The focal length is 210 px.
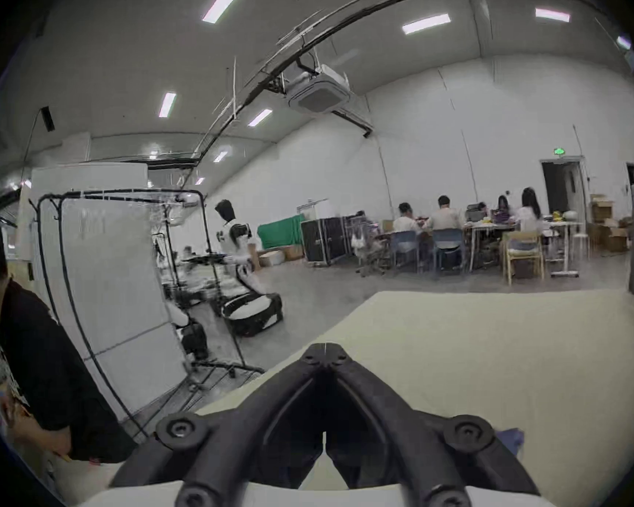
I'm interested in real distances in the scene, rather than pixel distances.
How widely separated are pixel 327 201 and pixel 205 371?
274.45 inches

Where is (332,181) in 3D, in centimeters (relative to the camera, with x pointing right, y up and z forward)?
(55.3, 262.2, 729.9)

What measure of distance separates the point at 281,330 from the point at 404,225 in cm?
254.3

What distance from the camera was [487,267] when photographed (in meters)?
2.81

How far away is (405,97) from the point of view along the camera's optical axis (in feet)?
15.85

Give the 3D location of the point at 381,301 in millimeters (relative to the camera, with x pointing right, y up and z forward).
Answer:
(440, -329, 1354)

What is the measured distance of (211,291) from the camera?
113.28 inches

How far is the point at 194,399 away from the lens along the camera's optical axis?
1.13 m

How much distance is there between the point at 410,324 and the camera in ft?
3.18

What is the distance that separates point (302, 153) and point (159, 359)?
8.36m

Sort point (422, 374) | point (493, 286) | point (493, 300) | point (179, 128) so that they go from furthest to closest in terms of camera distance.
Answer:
point (179, 128) > point (493, 286) > point (493, 300) > point (422, 374)

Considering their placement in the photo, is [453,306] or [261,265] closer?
[453,306]

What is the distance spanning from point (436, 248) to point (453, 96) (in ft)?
16.13

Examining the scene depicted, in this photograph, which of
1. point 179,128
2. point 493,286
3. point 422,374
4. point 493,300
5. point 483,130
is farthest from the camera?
point 179,128

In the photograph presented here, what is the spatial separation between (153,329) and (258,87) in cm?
373.1

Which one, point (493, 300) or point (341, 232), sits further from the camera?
point (341, 232)

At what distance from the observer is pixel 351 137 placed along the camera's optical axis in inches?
252.37

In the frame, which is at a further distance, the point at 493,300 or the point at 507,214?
the point at 507,214

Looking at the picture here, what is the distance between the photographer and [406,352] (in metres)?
0.75

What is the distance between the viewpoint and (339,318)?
231.5cm

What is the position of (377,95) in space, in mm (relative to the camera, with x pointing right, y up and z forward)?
(1917, 5213, 5383)

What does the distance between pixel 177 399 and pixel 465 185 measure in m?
6.73

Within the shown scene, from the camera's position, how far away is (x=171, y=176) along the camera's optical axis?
7.63 m
